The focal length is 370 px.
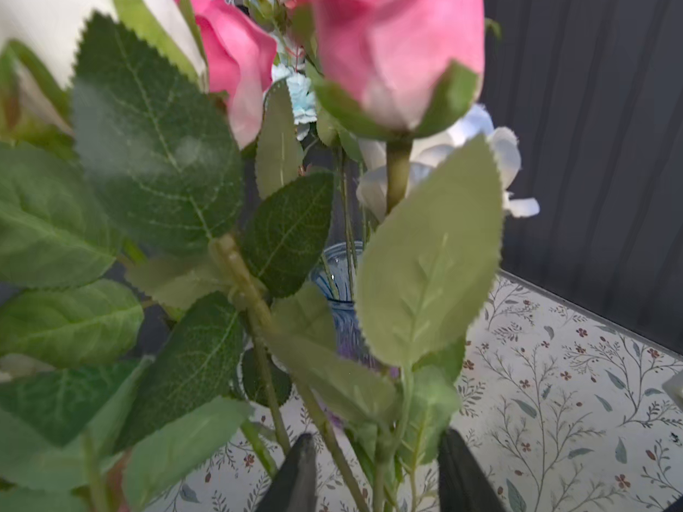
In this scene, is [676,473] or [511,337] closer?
[676,473]

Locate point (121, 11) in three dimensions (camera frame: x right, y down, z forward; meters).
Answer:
(-0.048, -0.051, 0.085)

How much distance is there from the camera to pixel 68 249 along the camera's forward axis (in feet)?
0.440

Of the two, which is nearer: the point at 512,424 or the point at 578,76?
the point at 512,424

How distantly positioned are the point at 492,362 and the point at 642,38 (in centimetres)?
45.1

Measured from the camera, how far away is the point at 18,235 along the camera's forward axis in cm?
12.8

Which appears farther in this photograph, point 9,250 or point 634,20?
point 634,20

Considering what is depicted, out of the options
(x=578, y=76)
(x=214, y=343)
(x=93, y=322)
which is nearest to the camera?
(x=214, y=343)

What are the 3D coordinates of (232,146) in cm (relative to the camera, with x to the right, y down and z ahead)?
(-2.9, -2.8, 10.1)

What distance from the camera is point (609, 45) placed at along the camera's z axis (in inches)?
17.77

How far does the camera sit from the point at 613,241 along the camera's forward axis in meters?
0.555

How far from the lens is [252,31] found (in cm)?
14.3

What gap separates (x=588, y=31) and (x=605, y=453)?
51.3 centimetres

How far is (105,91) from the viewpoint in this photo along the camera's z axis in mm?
85

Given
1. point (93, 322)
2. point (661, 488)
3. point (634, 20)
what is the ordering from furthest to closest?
1. point (634, 20)
2. point (661, 488)
3. point (93, 322)

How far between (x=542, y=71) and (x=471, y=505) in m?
0.623

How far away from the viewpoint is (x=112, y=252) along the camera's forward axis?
0.462 feet

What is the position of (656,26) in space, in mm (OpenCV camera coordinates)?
(391, -266, 407)

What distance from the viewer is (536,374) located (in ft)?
1.669

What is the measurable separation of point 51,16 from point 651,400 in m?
0.649

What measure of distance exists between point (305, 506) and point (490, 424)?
458mm

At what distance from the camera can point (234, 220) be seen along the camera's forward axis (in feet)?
0.360

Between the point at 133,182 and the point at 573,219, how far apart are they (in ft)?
2.202
